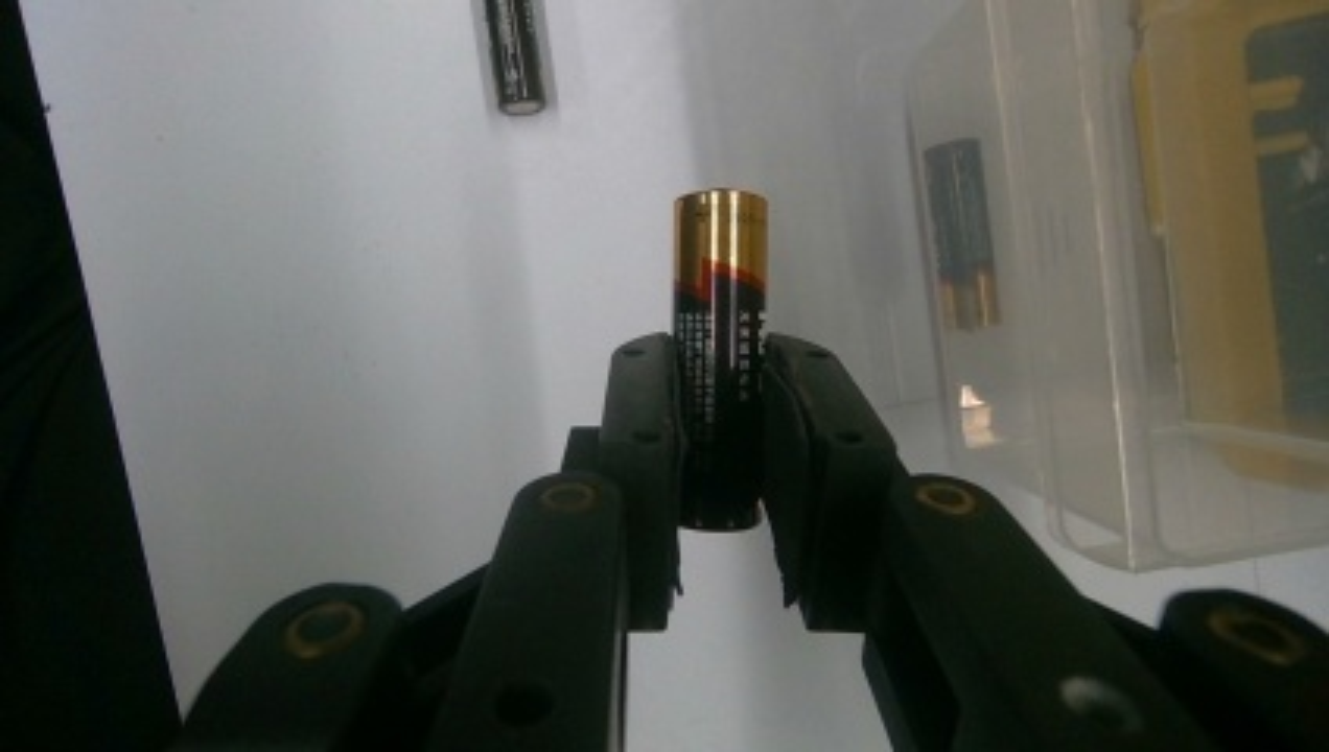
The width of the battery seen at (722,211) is 1.2cm.
